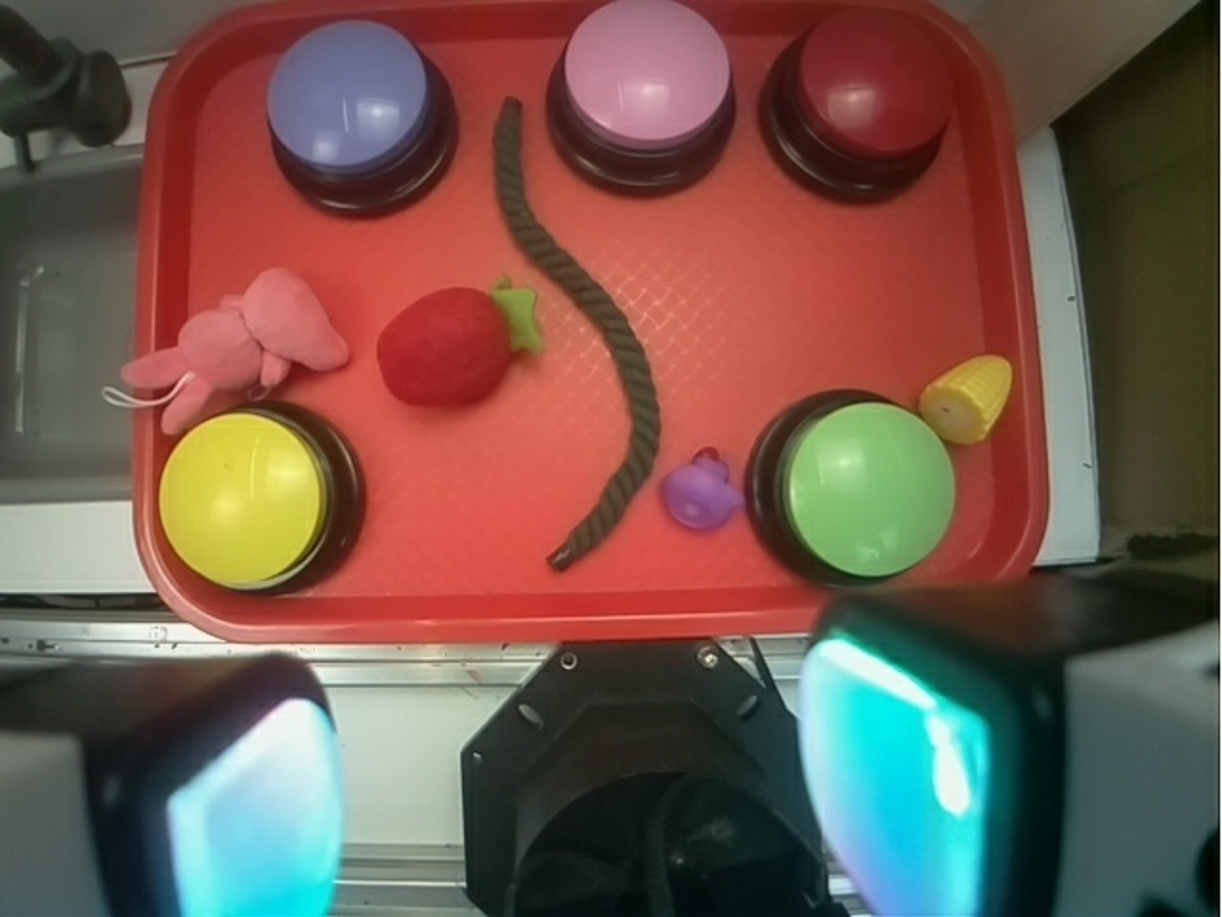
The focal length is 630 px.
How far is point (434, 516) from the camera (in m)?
0.280
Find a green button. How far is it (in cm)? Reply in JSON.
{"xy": [867, 488], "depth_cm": 25.6}
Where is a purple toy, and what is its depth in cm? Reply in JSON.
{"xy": [703, 491], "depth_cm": 26.0}
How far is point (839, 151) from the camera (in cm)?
27.5
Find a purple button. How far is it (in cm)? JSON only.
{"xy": [350, 102], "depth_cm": 25.8}
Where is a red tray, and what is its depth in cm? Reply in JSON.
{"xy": [820, 266], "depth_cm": 29.4}
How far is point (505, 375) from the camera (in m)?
0.284
